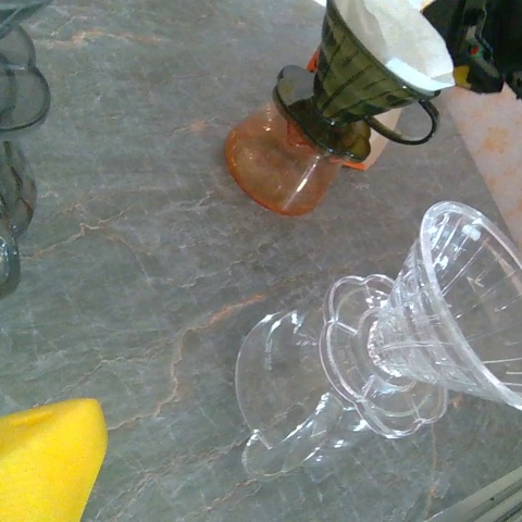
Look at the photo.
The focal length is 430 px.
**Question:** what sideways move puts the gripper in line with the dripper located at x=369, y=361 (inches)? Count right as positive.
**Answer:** 1.2

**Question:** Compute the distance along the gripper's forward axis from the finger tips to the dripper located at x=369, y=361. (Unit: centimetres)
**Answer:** 11.6

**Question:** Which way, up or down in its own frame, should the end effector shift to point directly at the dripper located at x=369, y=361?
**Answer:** down

